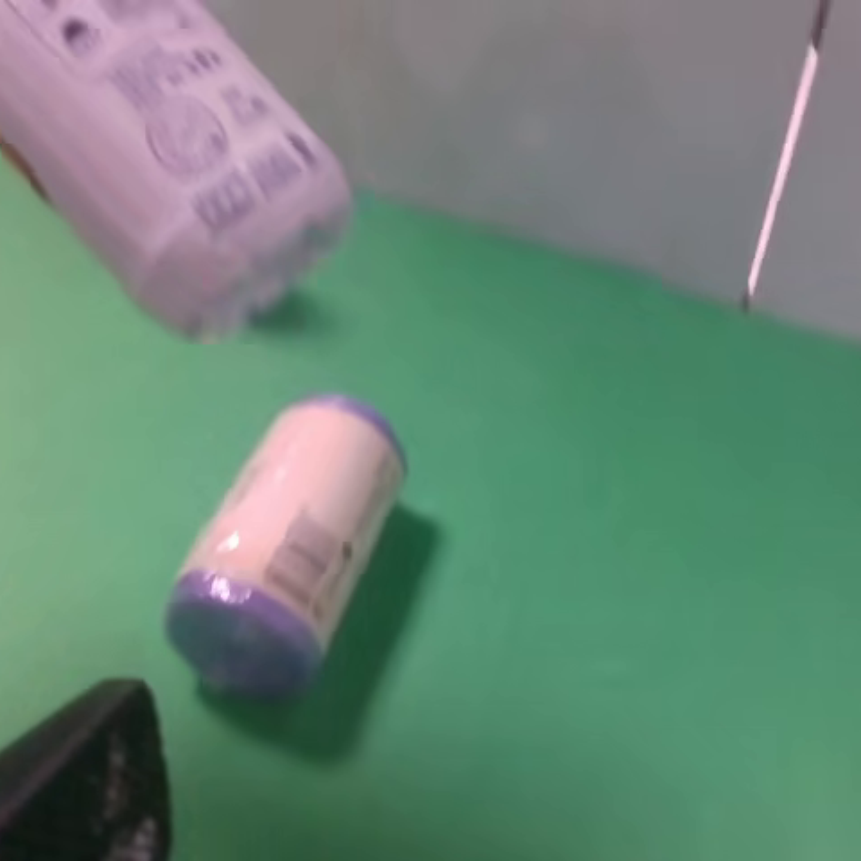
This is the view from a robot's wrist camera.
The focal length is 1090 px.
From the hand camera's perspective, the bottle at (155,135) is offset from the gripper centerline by 0.046 m up.
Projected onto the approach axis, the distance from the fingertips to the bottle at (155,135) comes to 0.113 m.
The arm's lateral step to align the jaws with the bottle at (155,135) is 0.073 m left.
